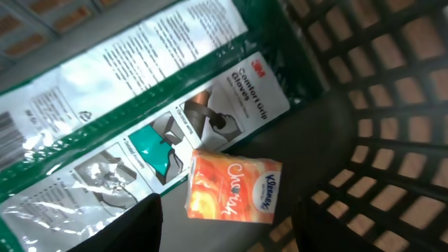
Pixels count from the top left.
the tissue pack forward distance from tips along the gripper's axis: 7 cm
